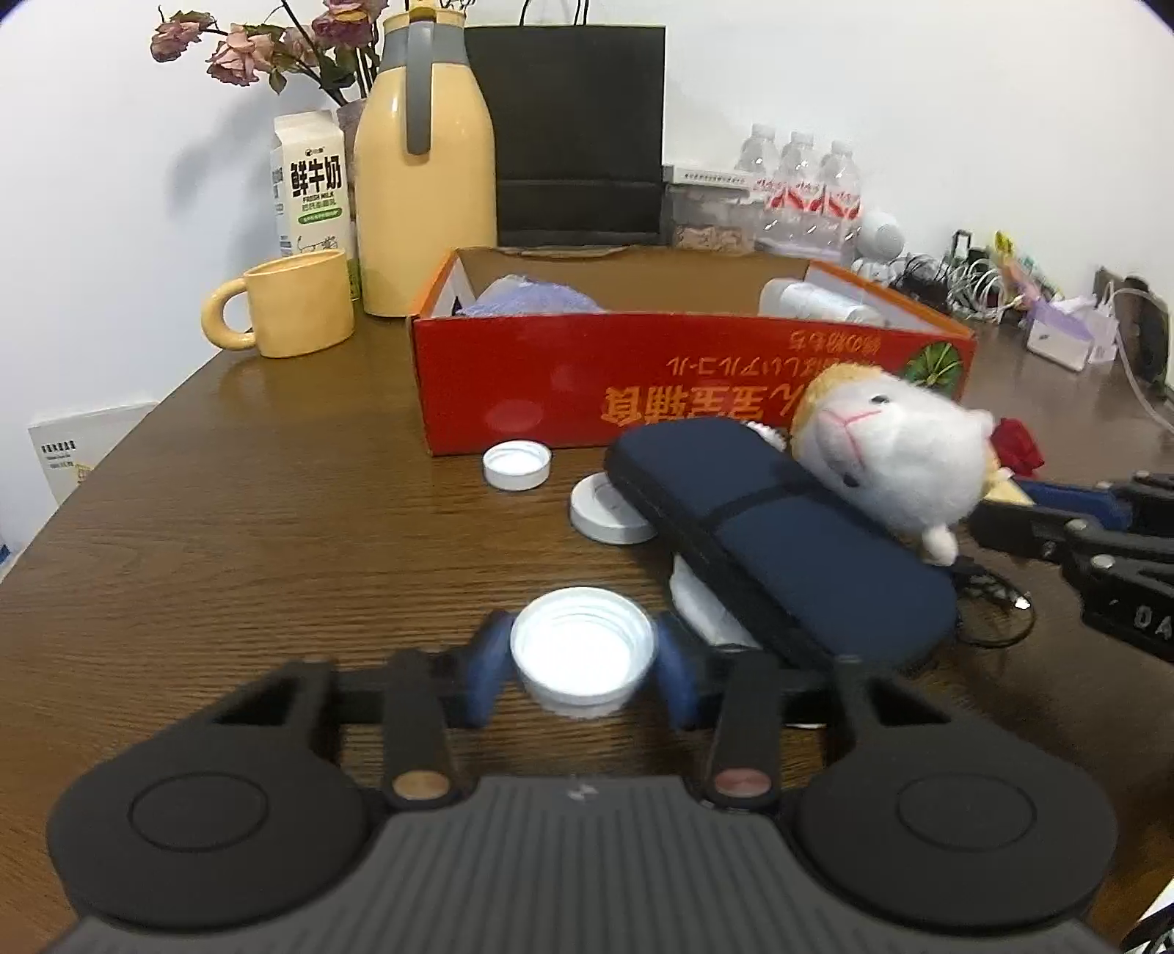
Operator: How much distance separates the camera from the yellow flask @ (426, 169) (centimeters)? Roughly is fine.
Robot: I'd estimate 41 cm.
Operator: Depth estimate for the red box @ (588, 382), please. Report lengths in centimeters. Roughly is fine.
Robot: Estimated at 25 cm.
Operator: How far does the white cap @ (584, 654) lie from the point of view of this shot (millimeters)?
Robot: About 127 mm from the camera.
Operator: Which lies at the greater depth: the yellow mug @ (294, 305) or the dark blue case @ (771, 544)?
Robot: Looks like the yellow mug.
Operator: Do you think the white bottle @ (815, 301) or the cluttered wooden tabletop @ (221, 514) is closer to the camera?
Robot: That would be the cluttered wooden tabletop.
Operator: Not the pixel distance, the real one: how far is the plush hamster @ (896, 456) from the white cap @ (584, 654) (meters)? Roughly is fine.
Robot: Roughly 0.11 m.
